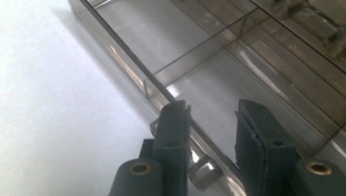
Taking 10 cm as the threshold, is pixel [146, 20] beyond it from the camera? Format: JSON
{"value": true}

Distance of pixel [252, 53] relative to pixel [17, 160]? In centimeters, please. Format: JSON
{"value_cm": 13.0}

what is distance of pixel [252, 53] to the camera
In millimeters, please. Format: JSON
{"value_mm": 158}

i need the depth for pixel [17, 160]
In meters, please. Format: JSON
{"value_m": 0.127}

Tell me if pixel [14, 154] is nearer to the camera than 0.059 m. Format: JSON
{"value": false}

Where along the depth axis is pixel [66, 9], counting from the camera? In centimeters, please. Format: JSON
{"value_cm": 17.4}

